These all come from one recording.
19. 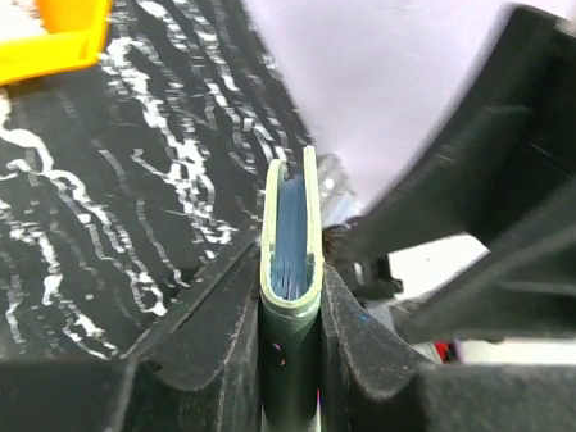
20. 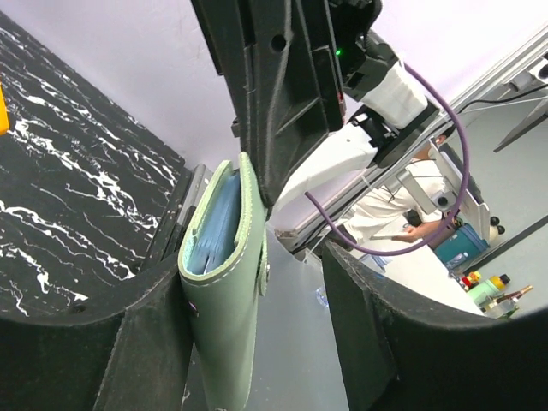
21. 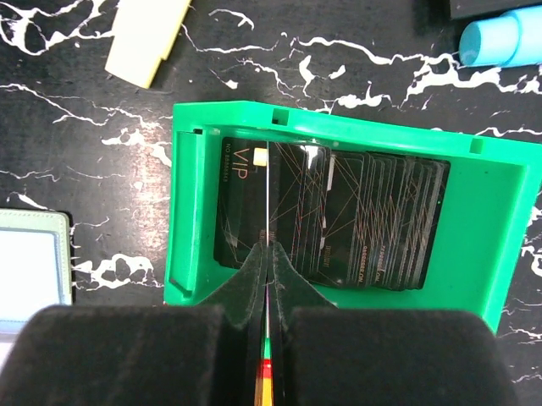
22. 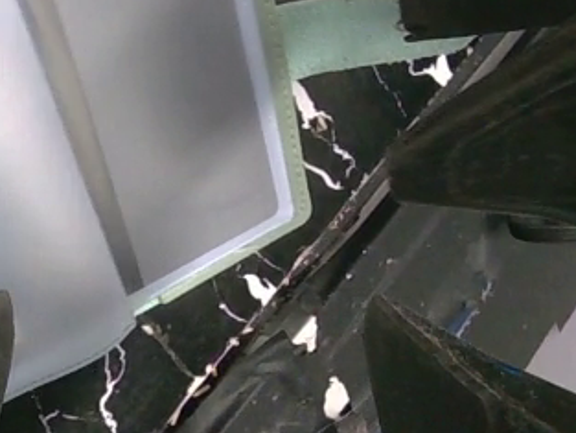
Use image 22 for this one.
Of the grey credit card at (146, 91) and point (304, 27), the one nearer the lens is the grey credit card at (146, 91).
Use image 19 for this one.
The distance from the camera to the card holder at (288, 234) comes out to 12.5 cm.
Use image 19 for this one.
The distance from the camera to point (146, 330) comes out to 40.4 cm.
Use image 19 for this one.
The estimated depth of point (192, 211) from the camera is 48.2 cm.
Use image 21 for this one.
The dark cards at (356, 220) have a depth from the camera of 21.3 cm.
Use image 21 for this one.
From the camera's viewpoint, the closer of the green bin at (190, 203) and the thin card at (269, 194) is the green bin.
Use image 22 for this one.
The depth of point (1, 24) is 14.0 cm.
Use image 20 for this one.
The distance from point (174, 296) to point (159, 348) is 1.7 cm.
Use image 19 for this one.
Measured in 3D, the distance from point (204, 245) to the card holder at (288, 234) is 36.9 cm.
